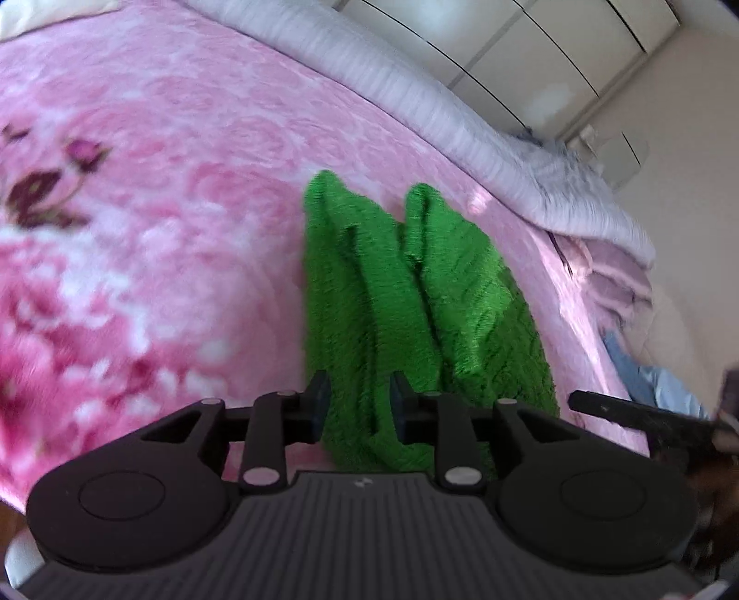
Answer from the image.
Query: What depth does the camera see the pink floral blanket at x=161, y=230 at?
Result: 0.192m.
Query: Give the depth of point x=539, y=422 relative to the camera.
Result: 0.079m.
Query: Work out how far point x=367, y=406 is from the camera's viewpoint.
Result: 0.178m.
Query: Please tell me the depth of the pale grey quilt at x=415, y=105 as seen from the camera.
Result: 0.706m.
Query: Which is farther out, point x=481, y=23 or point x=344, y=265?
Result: Point x=481, y=23.
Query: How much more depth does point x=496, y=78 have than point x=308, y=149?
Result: 1.436m.
